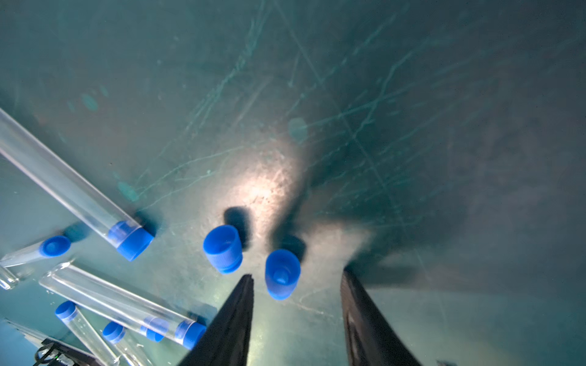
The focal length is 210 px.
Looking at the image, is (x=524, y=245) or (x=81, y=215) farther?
(x=81, y=215)

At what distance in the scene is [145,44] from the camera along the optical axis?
7.2 cm

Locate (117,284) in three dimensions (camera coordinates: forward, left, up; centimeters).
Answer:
(18.5, 15.9, -9.6)

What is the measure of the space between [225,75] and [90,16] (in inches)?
2.16

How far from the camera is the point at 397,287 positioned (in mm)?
88

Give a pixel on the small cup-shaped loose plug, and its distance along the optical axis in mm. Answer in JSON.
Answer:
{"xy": [282, 274], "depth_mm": 88}

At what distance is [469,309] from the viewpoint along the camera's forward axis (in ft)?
0.268

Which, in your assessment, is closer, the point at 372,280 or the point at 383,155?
the point at 383,155

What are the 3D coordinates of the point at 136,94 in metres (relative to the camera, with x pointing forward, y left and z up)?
(0.083, 0.063, 0.029)

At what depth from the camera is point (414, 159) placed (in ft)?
0.204

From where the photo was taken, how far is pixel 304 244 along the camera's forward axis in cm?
9.2

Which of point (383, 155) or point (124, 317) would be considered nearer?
point (383, 155)

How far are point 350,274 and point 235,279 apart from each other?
7.1cm

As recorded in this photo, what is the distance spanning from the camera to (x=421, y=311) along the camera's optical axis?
0.090 m

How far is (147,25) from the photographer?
0.068 m

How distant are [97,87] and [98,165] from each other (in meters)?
0.046

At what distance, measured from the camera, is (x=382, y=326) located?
6.4cm

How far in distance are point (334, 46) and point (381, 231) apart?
61mm
